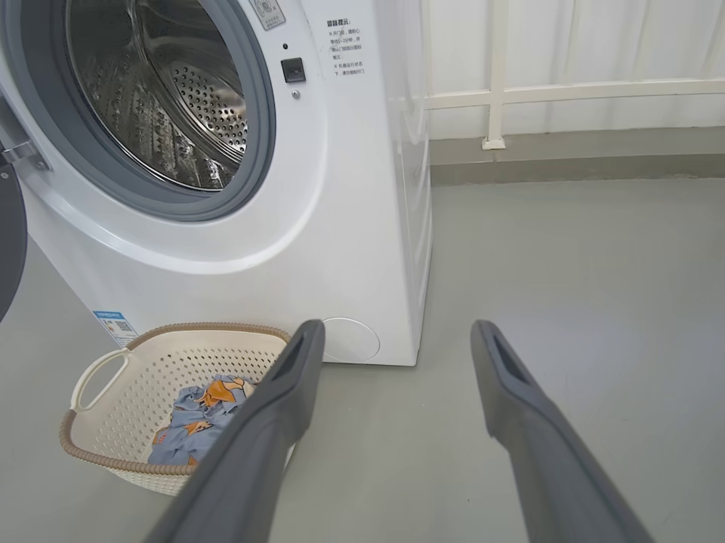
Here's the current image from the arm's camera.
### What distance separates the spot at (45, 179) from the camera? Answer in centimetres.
The spot at (45, 179) sits about 50.9 cm away.

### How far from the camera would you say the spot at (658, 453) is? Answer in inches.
Approximately 16.9 in.

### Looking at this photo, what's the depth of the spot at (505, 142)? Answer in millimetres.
Roughly 1156 mm from the viewpoint.

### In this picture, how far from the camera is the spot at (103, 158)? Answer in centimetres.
Roughly 50.1 cm.

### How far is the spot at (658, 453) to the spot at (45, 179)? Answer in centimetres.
Close to 86.3 cm.

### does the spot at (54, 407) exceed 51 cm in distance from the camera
Yep

